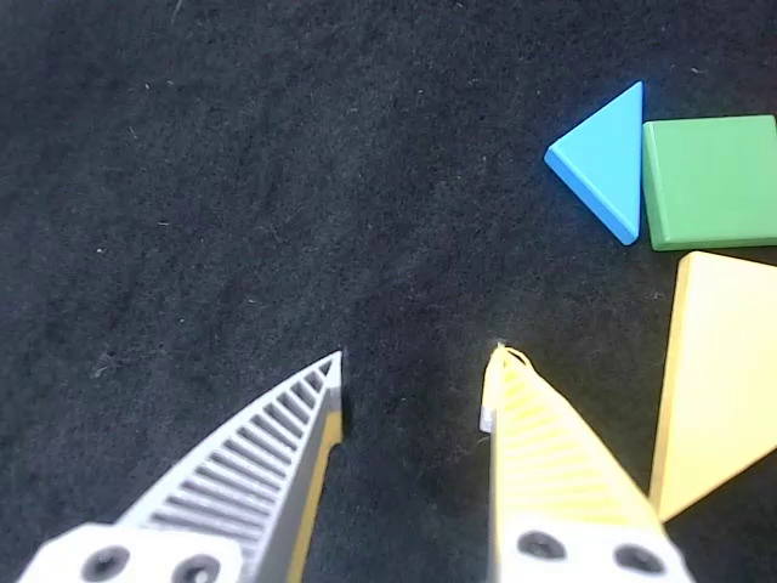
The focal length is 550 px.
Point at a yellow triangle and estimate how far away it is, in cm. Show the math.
Position in the image: (715, 375)
Opposite edges: (709, 492), (739, 259)
Apparent size = sqrt((739 - 709)^2 + (492 - 259)^2) = 235 px
Actual size ≈ 5.8 cm
Depth = focal length * actual size / apparent size = 550 * 5.8 / 235 = 13.6 cm
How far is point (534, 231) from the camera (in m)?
0.152
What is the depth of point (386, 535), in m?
0.138
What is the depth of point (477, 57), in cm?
16.7
